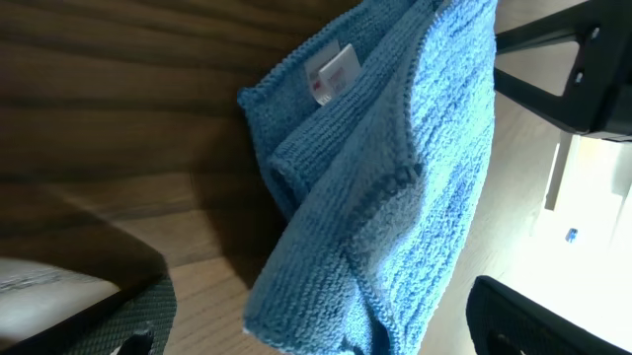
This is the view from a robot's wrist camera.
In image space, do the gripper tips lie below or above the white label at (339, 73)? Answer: Below.
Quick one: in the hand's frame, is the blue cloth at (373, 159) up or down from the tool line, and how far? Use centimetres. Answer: up: 3.6
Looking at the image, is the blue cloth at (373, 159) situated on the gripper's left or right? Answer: right
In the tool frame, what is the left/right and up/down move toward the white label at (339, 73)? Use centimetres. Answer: right: 0.8 / up: 5.5
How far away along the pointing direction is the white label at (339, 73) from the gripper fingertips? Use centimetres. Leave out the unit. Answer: 5.0
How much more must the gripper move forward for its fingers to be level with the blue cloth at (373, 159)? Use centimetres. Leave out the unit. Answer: 1.6
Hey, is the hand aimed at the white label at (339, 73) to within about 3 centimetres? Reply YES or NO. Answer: NO.
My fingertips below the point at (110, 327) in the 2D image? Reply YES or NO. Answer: NO.
